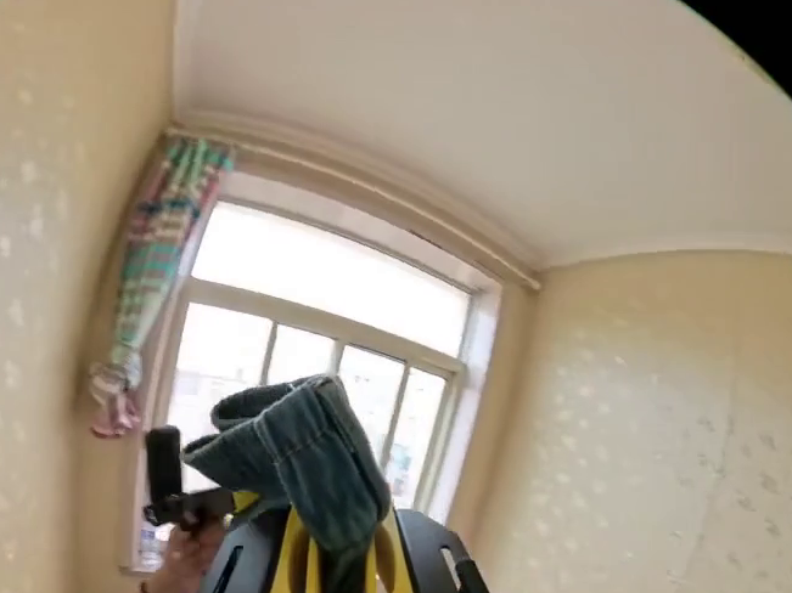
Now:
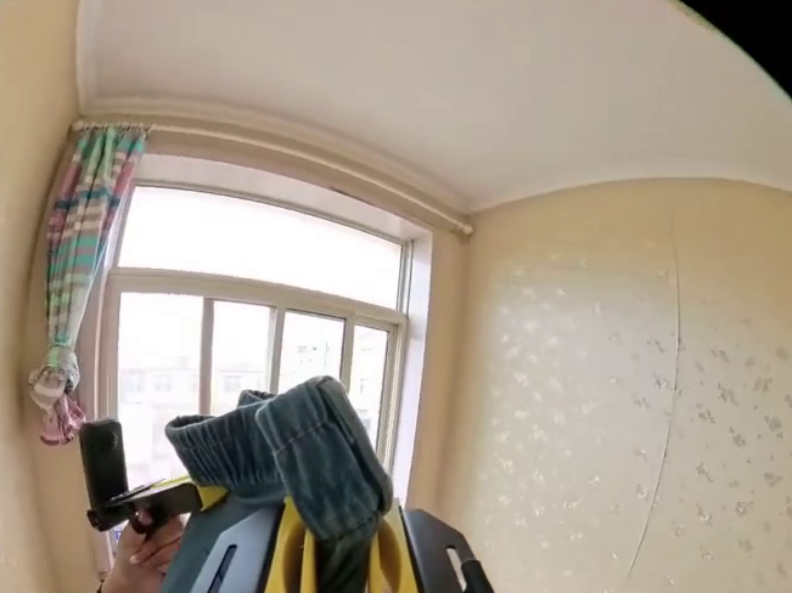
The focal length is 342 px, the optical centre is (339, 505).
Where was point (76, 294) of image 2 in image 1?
[147, 298]
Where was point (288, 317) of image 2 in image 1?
[349, 351]
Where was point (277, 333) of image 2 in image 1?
[336, 364]
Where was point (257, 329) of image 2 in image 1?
[316, 358]
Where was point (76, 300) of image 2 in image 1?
[147, 304]
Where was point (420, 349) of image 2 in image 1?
[473, 400]
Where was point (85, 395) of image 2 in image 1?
[142, 396]
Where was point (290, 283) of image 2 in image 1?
[355, 319]
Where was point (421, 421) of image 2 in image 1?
[464, 471]
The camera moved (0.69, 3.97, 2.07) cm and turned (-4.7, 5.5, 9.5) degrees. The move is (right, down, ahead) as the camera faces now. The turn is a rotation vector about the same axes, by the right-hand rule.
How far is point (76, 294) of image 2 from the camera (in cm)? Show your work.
Same point in image 1: (147, 298)
Lens distortion: too large to triangulate
Estimated depth: about 96.0 cm
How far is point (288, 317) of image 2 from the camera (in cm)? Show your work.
Same point in image 1: (349, 351)
Lens distortion: too large to triangulate
Estimated depth: about 180.7 cm
